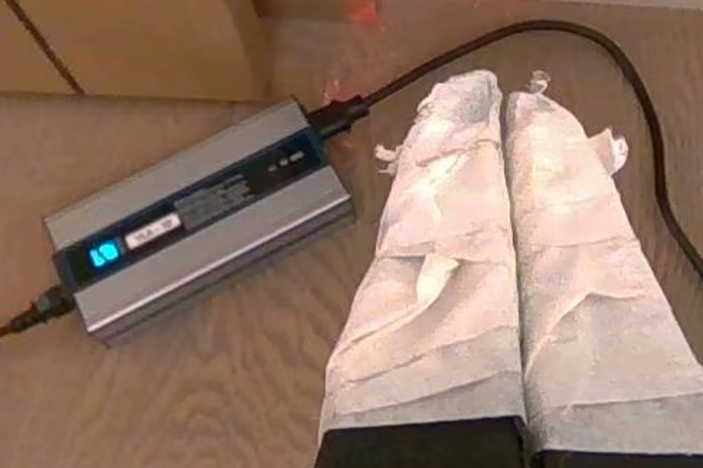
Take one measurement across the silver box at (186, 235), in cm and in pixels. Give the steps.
Actual span: about 11.0 cm
Endpoints: (152, 166), (211, 283)
Apparent span = sqrt((211 - 152)^2 + (283 - 166)^2) = 131 px
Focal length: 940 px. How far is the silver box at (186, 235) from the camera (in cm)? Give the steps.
Distance = focal length * actual span / apparent span = 940 * 11.0 / 131 = 78.9 cm
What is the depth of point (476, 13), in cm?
87.0
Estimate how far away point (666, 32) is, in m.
0.852
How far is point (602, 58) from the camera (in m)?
0.844
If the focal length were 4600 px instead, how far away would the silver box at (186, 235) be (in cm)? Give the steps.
Distance = focal length * actual span / apparent span = 4600 * 11.0 / 131 = 386.3 cm
